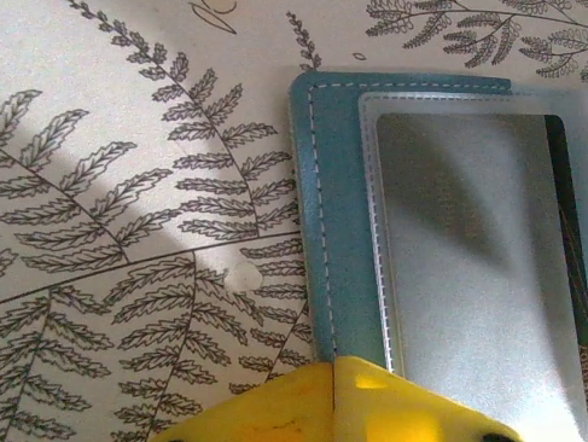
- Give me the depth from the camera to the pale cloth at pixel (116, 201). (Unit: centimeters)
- around 8.7 cm
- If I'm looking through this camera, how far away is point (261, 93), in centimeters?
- around 9.9 cm
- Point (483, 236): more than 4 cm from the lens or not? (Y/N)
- Y
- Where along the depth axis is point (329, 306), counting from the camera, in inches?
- around 3.7 in
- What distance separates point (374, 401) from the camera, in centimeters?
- around 7.3 cm
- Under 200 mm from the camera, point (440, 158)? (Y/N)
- Y
